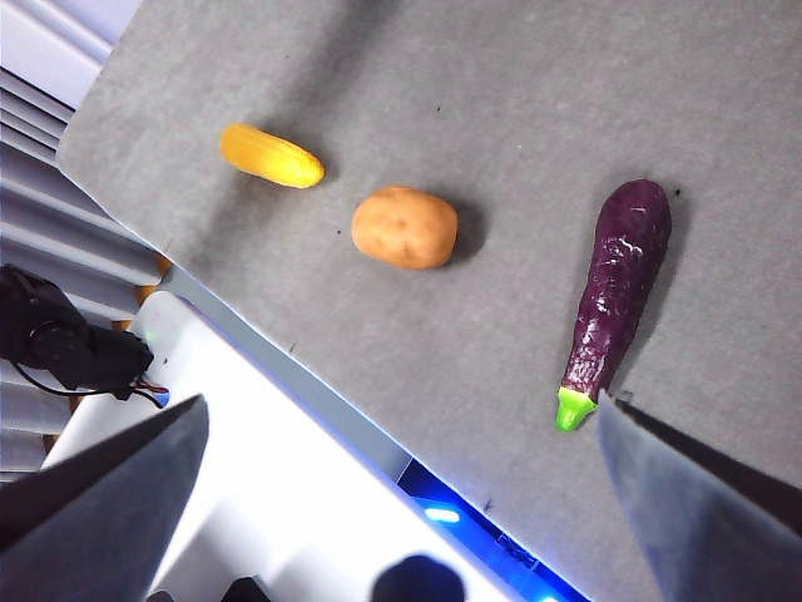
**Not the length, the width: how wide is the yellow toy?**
0.042 meters

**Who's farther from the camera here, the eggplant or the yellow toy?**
the yellow toy

